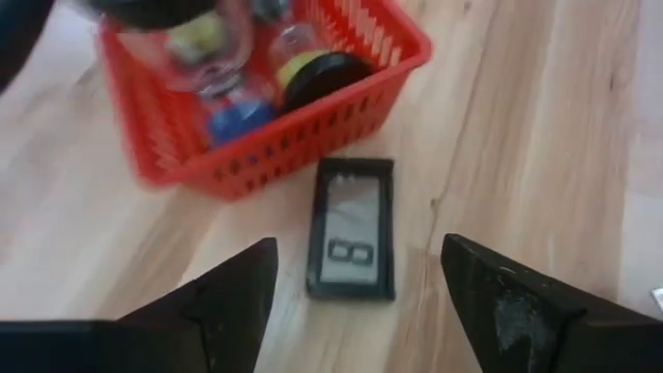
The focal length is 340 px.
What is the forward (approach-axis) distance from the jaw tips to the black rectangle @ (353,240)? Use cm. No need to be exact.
3cm
